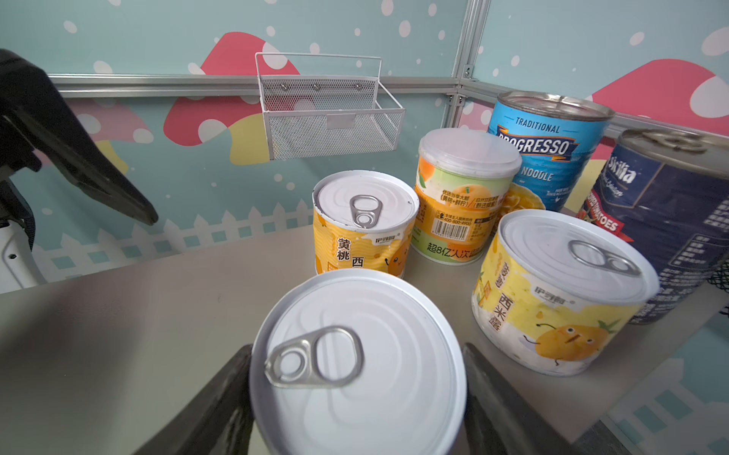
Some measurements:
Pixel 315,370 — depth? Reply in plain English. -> Close to 8.6 centimeters.
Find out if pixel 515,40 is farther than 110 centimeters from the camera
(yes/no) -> no
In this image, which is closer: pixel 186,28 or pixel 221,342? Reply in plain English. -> Pixel 221,342 is nearer the lens.
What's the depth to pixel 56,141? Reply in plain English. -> Close to 11.6 centimeters.
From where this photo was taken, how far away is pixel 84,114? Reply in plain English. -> Roughly 44.1 centimeters.
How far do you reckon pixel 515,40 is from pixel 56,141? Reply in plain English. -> Somewhere around 69.8 centimeters.
